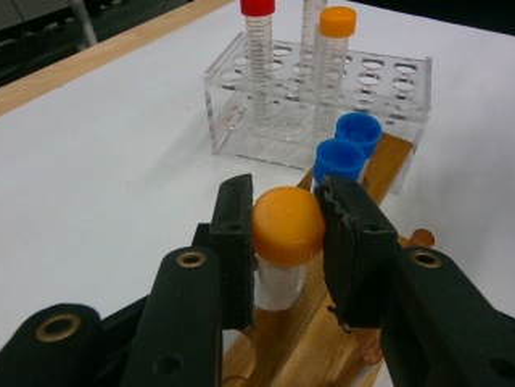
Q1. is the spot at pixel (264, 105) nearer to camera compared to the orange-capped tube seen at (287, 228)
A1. no

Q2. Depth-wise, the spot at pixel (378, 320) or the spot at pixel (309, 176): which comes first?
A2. the spot at pixel (378, 320)

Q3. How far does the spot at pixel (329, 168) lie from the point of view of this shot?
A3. 10.4 centimetres

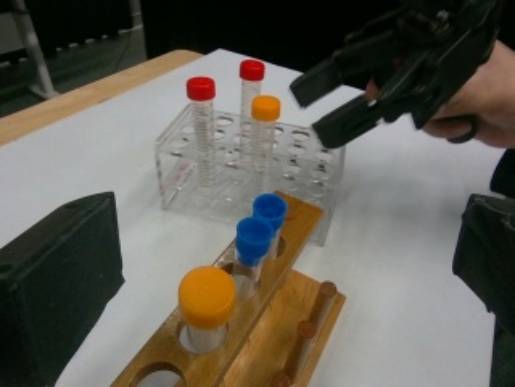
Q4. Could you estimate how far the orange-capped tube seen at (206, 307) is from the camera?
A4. 12.1 centimetres

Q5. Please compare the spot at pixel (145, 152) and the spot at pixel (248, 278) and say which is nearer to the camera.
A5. the spot at pixel (248, 278)

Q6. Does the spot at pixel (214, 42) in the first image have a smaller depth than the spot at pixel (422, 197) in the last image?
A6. no

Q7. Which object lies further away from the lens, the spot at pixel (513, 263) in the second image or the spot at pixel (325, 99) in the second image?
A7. the spot at pixel (325, 99) in the second image

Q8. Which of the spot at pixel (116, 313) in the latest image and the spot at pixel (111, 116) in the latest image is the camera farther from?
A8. the spot at pixel (111, 116) in the latest image

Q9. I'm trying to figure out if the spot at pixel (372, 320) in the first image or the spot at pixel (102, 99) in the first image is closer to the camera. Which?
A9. the spot at pixel (372, 320) in the first image

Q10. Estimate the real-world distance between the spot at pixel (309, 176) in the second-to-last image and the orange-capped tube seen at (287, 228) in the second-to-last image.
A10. 8.0 centimetres

